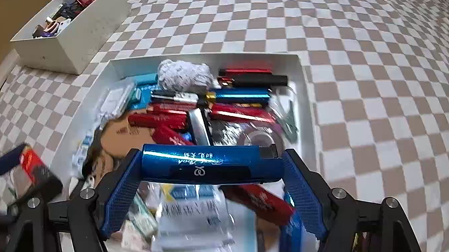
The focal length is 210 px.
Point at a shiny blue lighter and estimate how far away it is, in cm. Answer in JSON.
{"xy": [165, 163], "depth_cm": 10.0}
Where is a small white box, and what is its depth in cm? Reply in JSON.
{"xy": [69, 52], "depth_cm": 35.6}
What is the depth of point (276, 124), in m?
0.218
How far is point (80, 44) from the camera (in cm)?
38.2
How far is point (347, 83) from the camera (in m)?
0.271
